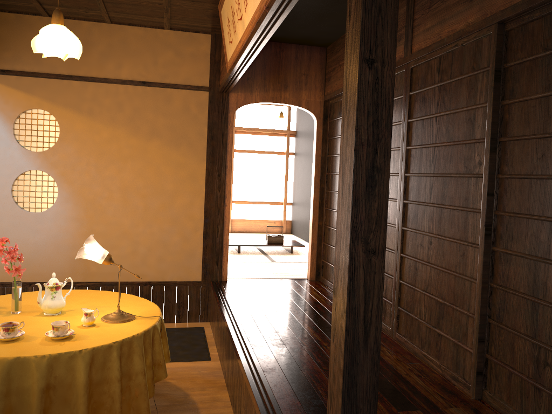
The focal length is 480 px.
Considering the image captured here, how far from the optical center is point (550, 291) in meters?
2.16

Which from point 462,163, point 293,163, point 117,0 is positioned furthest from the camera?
point 293,163

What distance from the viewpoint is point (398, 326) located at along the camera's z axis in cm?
346

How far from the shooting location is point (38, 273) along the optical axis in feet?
15.5

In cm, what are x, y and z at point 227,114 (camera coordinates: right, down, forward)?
(-52, -84, 505)

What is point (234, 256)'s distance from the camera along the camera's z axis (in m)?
6.70

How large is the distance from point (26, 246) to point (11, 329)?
8.26 feet

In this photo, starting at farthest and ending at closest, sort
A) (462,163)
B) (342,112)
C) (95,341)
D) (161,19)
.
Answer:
(161,19) → (462,163) → (95,341) → (342,112)

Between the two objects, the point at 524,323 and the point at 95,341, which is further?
the point at 95,341

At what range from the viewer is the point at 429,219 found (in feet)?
10.2

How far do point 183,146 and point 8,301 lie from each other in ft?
7.63

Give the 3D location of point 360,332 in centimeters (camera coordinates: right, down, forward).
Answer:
(23, 37, 128)

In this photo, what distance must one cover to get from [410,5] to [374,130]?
8.32ft

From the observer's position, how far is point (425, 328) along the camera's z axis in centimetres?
310

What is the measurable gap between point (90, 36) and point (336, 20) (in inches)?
95.0

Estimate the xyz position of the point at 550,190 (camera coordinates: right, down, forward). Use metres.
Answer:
(1.25, -0.01, 2.19)

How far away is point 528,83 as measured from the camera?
7.68 ft

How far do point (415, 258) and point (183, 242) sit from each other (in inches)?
103

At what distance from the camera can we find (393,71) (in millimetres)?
1266

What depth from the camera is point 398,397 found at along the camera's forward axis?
256cm

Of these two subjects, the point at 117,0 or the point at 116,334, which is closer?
the point at 116,334

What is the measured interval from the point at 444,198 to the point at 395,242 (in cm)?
67

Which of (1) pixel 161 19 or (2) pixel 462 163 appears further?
(1) pixel 161 19
